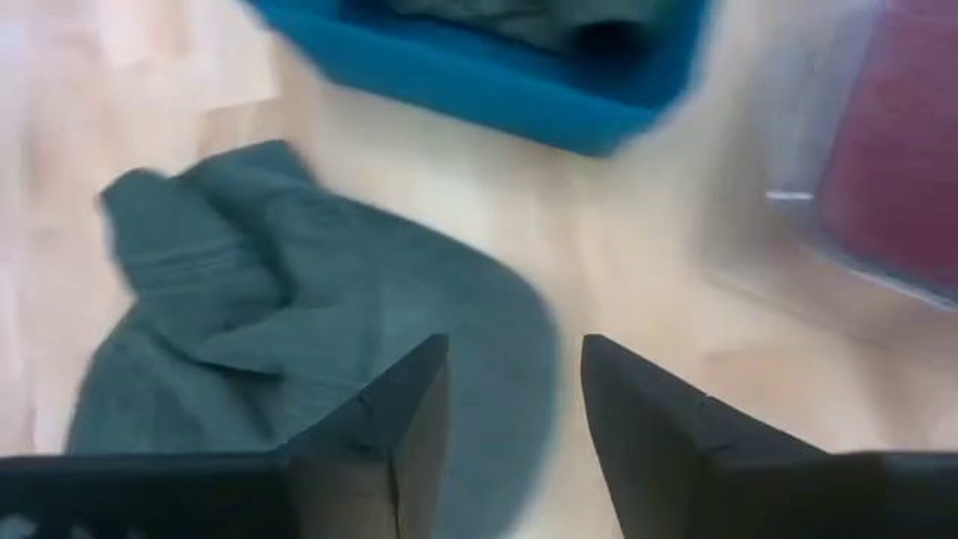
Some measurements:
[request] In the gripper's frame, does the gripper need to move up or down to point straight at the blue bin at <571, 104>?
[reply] The gripper should go up.
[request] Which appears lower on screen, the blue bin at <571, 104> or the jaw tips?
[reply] In the image, the jaw tips appear lower than the blue bin at <571, 104>.
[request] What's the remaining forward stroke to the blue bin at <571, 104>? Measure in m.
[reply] 0.100 m or so.
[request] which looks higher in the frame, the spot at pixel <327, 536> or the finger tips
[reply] The finger tips are higher in the frame.
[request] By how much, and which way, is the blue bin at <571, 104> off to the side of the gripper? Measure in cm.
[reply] It comes to 2.6 cm to the right.
